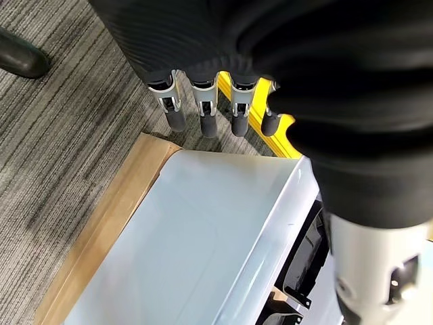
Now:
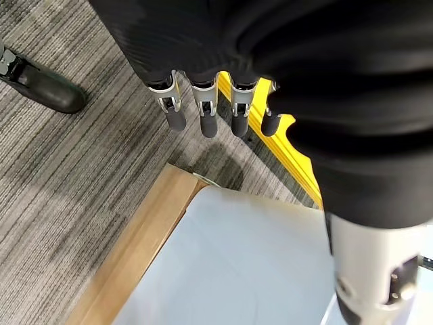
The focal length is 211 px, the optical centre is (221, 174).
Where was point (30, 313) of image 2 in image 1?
[12, 279]
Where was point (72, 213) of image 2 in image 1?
[45, 182]
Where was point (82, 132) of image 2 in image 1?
[47, 98]
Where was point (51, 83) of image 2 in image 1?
[11, 45]
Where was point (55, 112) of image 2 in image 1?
[16, 77]
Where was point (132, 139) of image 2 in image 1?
[102, 107]
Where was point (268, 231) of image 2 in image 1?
[229, 179]
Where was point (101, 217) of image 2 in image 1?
[76, 186]
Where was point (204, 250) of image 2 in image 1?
[174, 204]
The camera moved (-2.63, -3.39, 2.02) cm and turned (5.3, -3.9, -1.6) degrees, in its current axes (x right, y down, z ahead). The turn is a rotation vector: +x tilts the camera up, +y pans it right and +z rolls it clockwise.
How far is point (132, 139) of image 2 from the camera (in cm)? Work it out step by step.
Match in image 1: (102, 107)
Lens distortion: small
With the camera's turn undone = (102, 107) rotated by (-5.3, 3.9, 1.6) degrees = (124, 127)
Shift in y = 127 - 139 = -12 px
Pixels from centre = 127 - 174 = -47 px
Depth = (focal length · move down - pixels from centre · move ahead) / shift = (211 · (-3.39) - (-47) · 2.02) / (-12) = (-715.29 - (-94.94)) / (-12) = -620.35 / (-12) = 51.7 cm
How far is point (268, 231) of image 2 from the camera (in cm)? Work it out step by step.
Match in image 1: (229, 179)
Lens distortion: small
With the camera's turn undone = (229, 179) rotated by (-5.3, 3.9, 1.6) degrees = (243, 199)
Shift in y = 199 - 231 = -32 px
Pixels from centre = 199 - 174 = 25 px
Depth = (focal length · move down - pixels from centre · move ahead) / shift = (211 · (-3.39) - 25 · 2.02) / (-32) = (-715.29 - 50.5) / (-32) = -765.79 / (-32) = 23.9 cm
